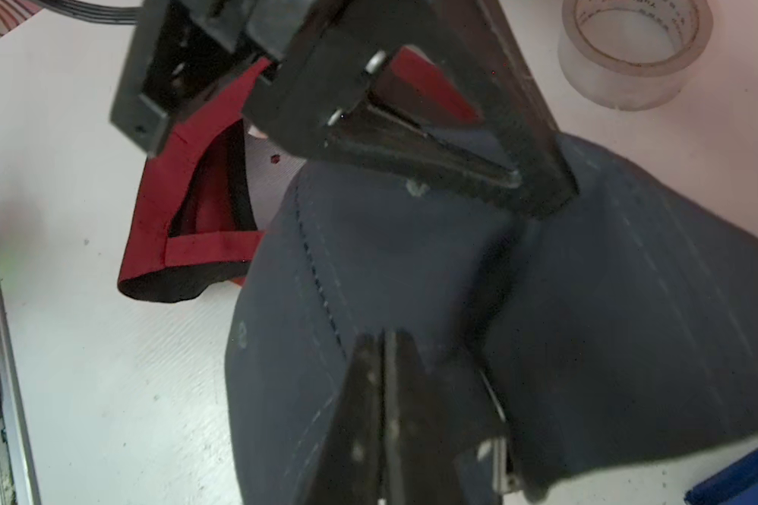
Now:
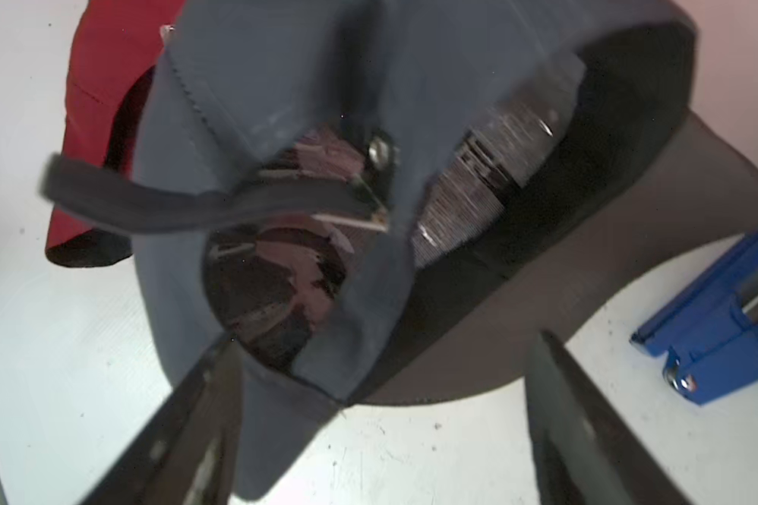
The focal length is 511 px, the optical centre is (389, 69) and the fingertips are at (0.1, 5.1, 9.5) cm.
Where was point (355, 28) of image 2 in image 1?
[495, 251]
